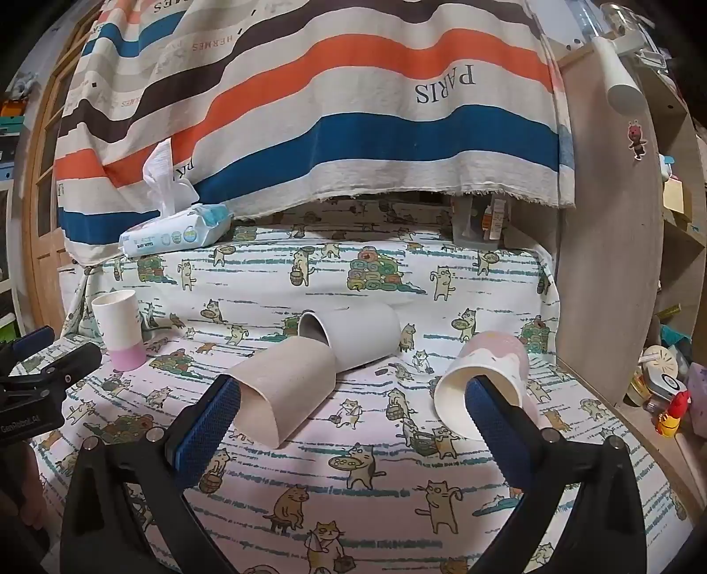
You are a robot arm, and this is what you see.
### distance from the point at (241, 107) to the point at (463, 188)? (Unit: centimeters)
Roughly 37.2 cm in a straight line.

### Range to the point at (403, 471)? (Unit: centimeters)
18.0 cm.

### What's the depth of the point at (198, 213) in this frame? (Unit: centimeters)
Looks like 36.8 cm.

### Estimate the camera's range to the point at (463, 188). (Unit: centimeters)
The point at (463, 188) sits about 30.1 cm away.

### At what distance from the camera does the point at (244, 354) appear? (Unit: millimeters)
It's roughly 361 mm from the lens.

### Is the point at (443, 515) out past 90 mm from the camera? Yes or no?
Yes

